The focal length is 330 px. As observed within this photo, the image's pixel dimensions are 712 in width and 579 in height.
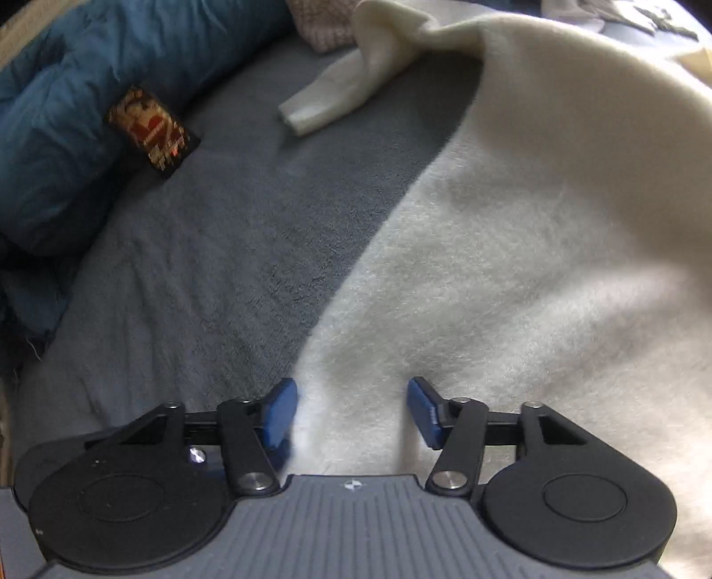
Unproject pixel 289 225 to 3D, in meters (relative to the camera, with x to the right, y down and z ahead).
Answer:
(-0.050, -0.063, 0.250)

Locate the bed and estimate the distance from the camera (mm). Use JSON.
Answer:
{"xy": [223, 250], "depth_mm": 271}

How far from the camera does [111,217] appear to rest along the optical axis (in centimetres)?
43.7

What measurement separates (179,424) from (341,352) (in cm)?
10.2

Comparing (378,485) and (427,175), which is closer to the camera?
(378,485)

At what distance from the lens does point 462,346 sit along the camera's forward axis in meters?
0.153

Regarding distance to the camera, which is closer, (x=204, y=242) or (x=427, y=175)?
(x=427, y=175)

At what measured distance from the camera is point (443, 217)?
180 mm

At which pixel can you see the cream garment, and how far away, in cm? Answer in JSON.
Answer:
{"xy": [512, 267], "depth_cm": 15.7}

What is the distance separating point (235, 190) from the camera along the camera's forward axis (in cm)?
29.8

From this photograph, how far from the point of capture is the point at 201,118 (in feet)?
1.349

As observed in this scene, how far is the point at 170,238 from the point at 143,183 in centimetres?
20.3

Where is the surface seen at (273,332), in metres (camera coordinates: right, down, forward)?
(-0.054, 0.017, 0.219)

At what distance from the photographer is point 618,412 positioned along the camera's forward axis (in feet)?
0.350

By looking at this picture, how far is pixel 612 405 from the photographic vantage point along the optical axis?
0.110 meters

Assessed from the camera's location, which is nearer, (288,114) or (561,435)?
(561,435)

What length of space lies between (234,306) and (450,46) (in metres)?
0.294

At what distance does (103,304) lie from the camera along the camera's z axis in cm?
34.6

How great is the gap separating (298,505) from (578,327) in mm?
141
